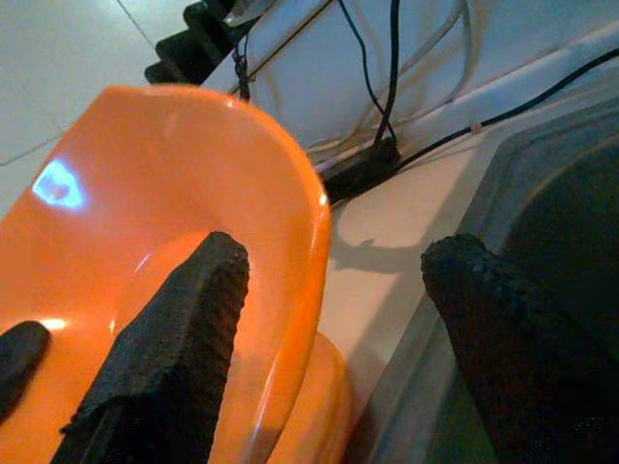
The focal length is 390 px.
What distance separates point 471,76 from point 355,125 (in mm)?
147

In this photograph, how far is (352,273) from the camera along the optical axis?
0.33 meters

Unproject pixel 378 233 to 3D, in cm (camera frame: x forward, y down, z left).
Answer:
(36.1, 0.5, -6.6)

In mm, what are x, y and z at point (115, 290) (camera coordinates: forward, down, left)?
(199, 32, 100)

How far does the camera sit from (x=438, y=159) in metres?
0.41

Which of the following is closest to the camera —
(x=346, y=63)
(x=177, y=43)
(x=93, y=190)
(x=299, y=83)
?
(x=93, y=190)

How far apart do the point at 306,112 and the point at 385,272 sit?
0.30 metres

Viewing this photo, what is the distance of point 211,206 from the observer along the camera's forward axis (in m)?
0.18

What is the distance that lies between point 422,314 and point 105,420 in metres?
0.20

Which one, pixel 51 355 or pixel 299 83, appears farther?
pixel 299 83

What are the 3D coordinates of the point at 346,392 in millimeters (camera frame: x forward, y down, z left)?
(198, 85, -20)

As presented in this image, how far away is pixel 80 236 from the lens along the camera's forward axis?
0.682 feet

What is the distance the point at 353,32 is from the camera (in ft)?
1.34

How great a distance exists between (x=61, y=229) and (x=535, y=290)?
22.1 centimetres

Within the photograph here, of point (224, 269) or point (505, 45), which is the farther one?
point (505, 45)

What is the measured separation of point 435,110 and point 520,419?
41.0 cm

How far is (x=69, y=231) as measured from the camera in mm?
207

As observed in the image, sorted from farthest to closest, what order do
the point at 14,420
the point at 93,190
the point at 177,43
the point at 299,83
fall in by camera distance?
the point at 177,43, the point at 299,83, the point at 93,190, the point at 14,420

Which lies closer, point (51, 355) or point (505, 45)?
point (51, 355)

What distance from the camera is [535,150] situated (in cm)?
30.2

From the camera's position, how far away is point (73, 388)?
7.02 inches

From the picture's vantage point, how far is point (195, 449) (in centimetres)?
6.2
